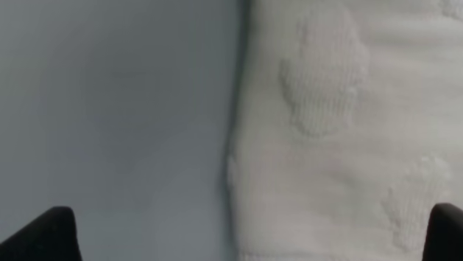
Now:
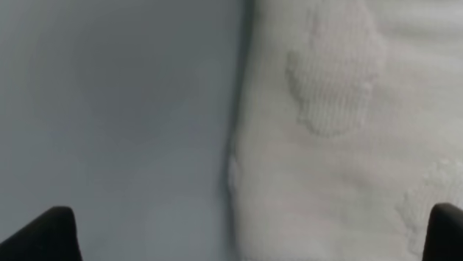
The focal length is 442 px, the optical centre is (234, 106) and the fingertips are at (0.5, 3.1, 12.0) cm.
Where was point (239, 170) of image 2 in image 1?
[237, 169]
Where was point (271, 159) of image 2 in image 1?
[267, 159]
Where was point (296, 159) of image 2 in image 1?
[289, 158]
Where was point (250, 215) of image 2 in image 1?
[247, 211]
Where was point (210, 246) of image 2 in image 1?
[210, 242]
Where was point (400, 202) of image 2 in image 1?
[384, 197]
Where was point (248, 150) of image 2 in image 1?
[245, 150]
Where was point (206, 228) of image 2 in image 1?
[206, 224]
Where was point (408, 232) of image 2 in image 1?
[392, 226]
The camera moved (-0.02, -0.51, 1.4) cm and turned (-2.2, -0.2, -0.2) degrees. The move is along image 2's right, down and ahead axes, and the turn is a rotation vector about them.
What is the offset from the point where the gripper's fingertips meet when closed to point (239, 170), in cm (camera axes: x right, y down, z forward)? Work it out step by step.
Same point in image 1: (237, 169)
Lens distortion: small
Without the rotation = (237, 169) rotated by (2.2, 0.2, 0.2) degrees = (238, 152)
Shift in y = 152 - 170 = -18 px
Pixels from centre = 152 - 106 = 46 px
Depth = (focal length × move down - pixels from centre × move ahead) / shift = (442 × (-0.51) - 46 × 1.4) / (-18) = (-225.42 - 64.4) / (-18) = -289.82 / (-18) = 16.1 cm
Right of the camera = (x - centre x) × depth / focal length = (239 - 234) × 16.1 / 442 = 0.2 cm
Down from the camera = (y - centre y) × depth / focal length = (170 - 106) × 16.1 / 442 = 2.3 cm
Offset = (right, down, depth) - fingertips = (0.2, 2.3, 16.1) - (0.5, 3.1, 12.0) = (-0.3, -0.8, 4.1) cm
Would closing now pinch that exact spot? no
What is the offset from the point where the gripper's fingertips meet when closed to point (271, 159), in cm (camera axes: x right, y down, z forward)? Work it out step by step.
Same point in image 1: (267, 159)
Lens distortion: small
Without the rotation = (267, 159) rotated by (2.2, 0.2, 0.2) degrees = (268, 142)
Shift in y = 142 - 159 = -17 px
Pixels from centre = 142 - 106 = 36 px
Depth = (focal length × move down - pixels from centre × move ahead) / shift = (442 × (-0.51) - 36 × 1.4) / (-17) = (-225.42 - 50.4) / (-17) = -275.82 / (-17) = 16.2 cm
Right of the camera = (x - centre x) × depth / focal length = (271 - 234) × 16.2 / 442 = 1.4 cm
Down from the camera = (y - centre y) × depth / focal length = (159 - 106) × 16.2 / 442 = 1.9 cm
Offset = (right, down, depth) - fingertips = (1.4, 1.9, 16.2) - (0.5, 3.1, 12.0) = (0.9, -1.2, 4.2) cm
Would closing now pinch that exact spot? no
